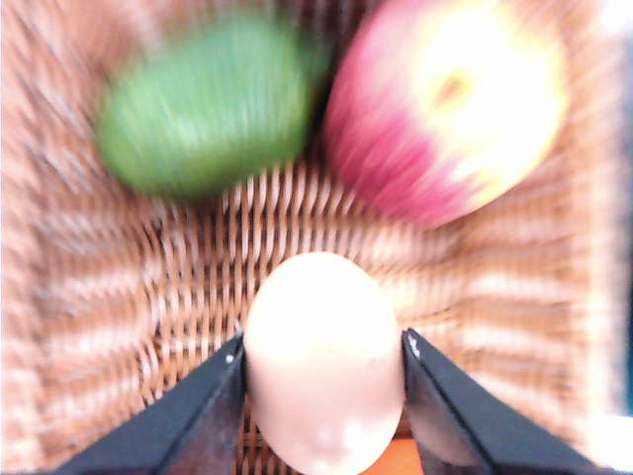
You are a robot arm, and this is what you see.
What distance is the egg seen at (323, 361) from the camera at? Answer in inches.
4.0 in
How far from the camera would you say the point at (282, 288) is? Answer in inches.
4.4 in
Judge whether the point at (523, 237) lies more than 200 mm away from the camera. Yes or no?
no
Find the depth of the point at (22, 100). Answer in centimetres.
13.4 cm
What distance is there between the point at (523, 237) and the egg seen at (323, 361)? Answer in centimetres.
10.4 cm
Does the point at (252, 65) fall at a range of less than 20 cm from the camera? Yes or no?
yes
